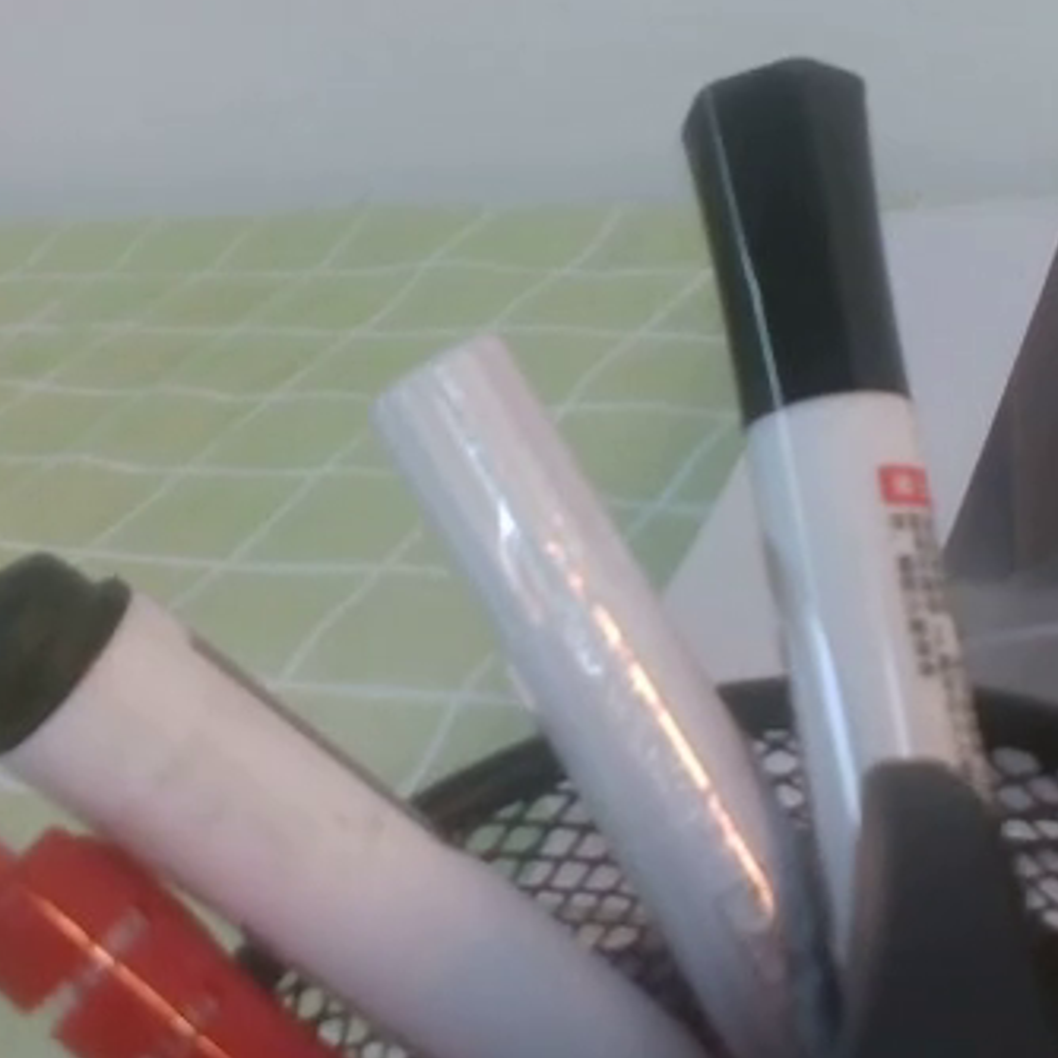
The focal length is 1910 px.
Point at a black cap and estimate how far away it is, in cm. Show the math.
Pixel: (777, 144)
Edges: (765, 67), (825, 394)
Apparent size = √((825 - 765)² + (394 - 67)²) = 332 px
True size ≈ 2.8 cm
Depth = focal length × true size / apparent size = 1910 × 2.8 / 332 = 16.1 cm
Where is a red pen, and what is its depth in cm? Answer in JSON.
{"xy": [74, 926], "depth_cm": 12.7}
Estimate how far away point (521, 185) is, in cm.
59.4
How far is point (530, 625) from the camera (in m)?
0.137
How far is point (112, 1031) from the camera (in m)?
0.127
